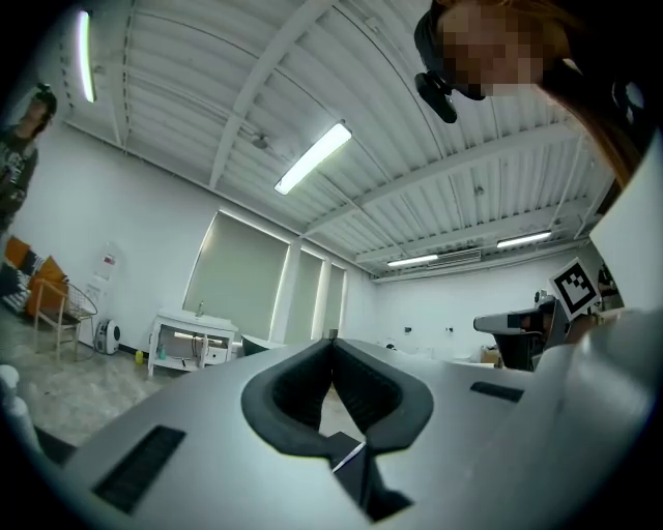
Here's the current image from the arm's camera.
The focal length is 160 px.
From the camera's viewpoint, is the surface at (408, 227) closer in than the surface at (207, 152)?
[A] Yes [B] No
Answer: [B]
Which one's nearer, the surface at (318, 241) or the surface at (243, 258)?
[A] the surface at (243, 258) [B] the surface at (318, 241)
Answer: [A]
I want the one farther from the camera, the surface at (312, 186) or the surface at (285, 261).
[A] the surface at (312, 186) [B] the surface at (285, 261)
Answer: [B]
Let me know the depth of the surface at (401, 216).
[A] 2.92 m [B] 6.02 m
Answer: [A]
